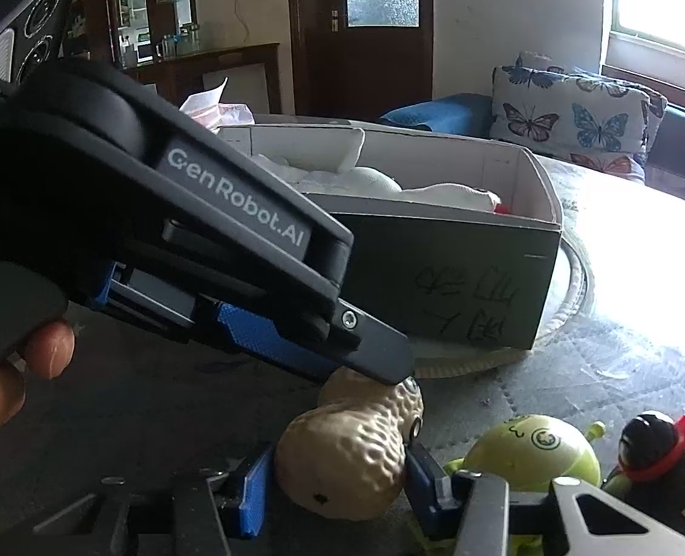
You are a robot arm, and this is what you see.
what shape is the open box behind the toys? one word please rectangular
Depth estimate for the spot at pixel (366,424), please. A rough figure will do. about 12 cm
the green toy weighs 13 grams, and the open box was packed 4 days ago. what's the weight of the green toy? the green toy weighs 13 grams.
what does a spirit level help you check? whether a surface is level
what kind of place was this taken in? a room in a home
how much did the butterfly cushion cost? can't tell from the photo
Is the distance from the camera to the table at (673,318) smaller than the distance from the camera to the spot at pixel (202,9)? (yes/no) yes
